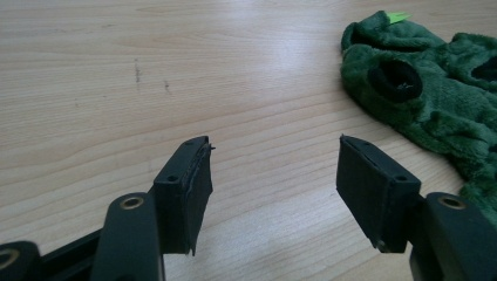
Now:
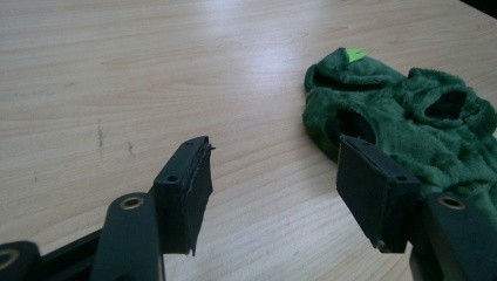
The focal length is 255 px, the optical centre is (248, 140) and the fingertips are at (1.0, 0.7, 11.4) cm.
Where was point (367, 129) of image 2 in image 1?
[414, 76]
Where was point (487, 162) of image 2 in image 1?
out of view
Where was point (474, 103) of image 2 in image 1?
out of view
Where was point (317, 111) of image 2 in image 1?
[357, 64]
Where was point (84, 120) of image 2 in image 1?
[122, 58]
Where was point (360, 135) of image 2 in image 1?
[407, 81]
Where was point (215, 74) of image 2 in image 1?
[250, 28]
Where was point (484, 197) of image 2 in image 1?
out of view
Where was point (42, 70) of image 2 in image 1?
[80, 11]
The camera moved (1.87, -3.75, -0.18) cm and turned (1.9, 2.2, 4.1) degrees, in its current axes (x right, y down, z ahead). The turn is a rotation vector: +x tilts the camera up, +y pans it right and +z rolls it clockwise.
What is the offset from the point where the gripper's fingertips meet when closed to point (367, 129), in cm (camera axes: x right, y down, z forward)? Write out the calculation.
Same point in image 1: (414, 76)
Lens distortion: small
Corrected for the turn = (414, 76) rotated by (-1.9, -2.2, -4.1) degrees = (395, 75)
Parallax in y = 75 - 129 = -54 px
Pixels from centre = 75 - 140 = -65 px
Depth = (focal length * move down - pixels from centre * move ahead) / parallax = (255 * (-3.75) - (-65) * (-0.18)) / (-54) = (-956.25 - 11.7) / (-54) = -967.95 / (-54) = 17.9 cm
Right of the camera = (x - centre x) * depth / focal length = (367 - 248) * 17.9 / 255 = 8.4 cm
Down from the camera = (y - centre y) * depth / focal length = (129 - 140) * 17.9 / 255 = -0.8 cm
Offset = (right, down, depth) - fingertips = (8.4, -0.8, 17.9) - (1.0, 0.7, 11.4) = (7.4, -1.5, 6.5) cm
Would the fingertips close on that exact spot? no
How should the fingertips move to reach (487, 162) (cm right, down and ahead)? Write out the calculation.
Same point in image 1: out of view, so can't triangulate
Estimated depth ~ 20.6 cm
Right of the camera = (x - centre x) * depth / focal length = (487 - 248) * 20.6 / 255 = 19.3 cm
Down from the camera = (y - centre y) * depth / focal length = (162 - 140) * 20.6 / 255 = 1.8 cm
Offset = (right, down, depth) - fingertips = (19.3, 1.8, 20.6) - (1.0, 0.7, 11.4) = (18.3, 1.1, 9.2) cm
Would the fingertips close on that exact spot? no
